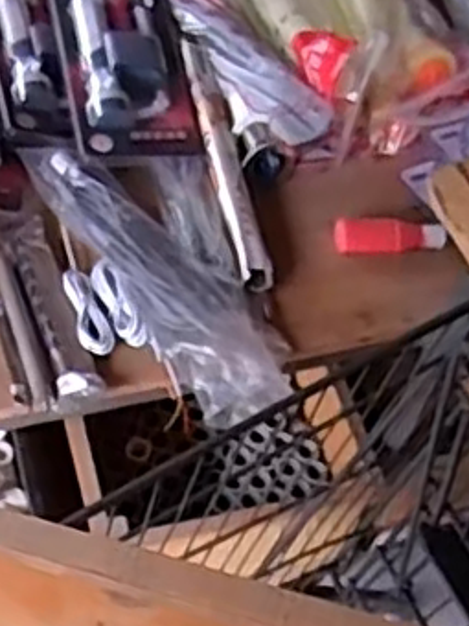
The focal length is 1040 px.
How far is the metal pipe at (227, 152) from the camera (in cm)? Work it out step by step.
Edges: (189, 39), (263, 293)
Physical size ≈ 29.1 cm
Size in the image = sqrt((263 - 189)^2 + (293 - 39)^2) = 265 px
Distance = focal length * physical size / size in the image = 1040 * 29.1 / 265 = 114.2 cm
